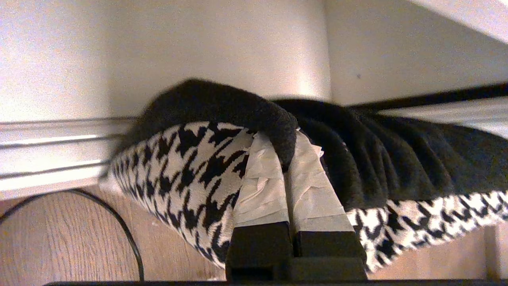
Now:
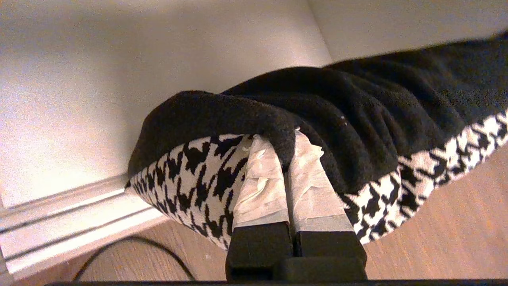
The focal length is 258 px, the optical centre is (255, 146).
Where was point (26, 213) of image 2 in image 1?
out of view
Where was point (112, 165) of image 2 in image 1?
[65, 106]
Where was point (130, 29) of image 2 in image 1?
out of view
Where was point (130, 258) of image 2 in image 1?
[67, 211]
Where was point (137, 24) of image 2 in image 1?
out of view
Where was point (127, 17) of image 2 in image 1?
out of view
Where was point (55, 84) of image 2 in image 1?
out of view
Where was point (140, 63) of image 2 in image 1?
out of view
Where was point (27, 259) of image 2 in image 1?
out of view
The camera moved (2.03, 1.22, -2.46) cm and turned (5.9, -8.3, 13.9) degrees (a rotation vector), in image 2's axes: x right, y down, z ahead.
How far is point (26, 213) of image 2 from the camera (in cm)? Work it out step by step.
Same point in image 1: out of view, so can't triangulate
Depth by eye ≈ 39.0 cm
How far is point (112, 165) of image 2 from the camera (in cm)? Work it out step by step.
Same point in image 1: (65, 106)
Lens distortion: small
Corrected for the turn = (65, 106) rotated by (-5.9, 8.3, -13.9) degrees = (117, 173)
Parallax in y = 173 - 165 = 8 px, too small to triangulate
Depth by eye ≈ 46.2 cm
